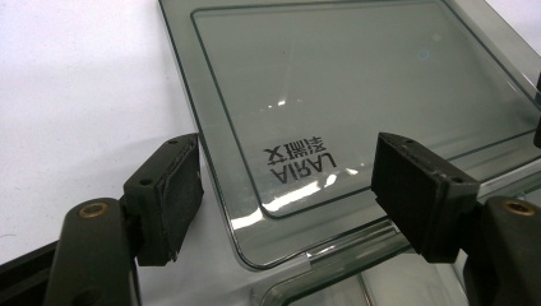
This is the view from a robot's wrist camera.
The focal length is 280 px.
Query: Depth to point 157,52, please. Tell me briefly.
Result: Roughly 4.9 inches from the viewpoint.
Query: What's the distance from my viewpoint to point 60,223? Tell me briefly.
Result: Close to 3.7 inches.
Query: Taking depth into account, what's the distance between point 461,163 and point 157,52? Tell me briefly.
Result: approx 5.8 inches
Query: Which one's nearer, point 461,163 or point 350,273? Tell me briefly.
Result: Going with point 350,273.
